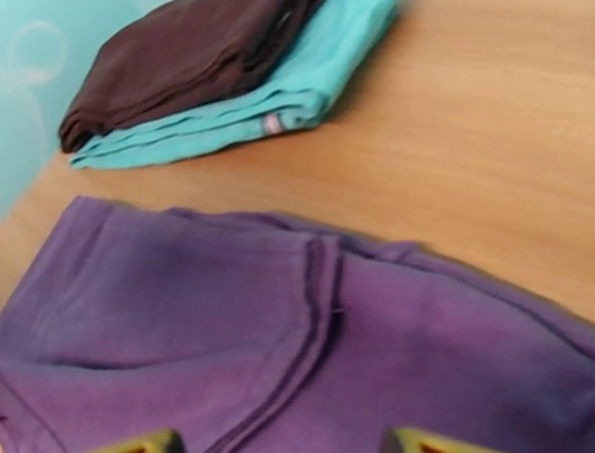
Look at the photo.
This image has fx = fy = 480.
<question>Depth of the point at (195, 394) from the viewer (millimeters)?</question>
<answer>~231 mm</answer>
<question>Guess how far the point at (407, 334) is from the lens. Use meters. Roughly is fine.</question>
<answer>~0.19 m</answer>
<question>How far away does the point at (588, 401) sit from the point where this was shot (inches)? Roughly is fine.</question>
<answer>~6 in</answer>
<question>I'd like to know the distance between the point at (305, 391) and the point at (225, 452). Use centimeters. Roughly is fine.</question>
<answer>~5 cm</answer>
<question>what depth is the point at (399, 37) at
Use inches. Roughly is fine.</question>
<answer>~15 in</answer>
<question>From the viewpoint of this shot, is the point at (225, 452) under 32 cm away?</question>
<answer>yep</answer>
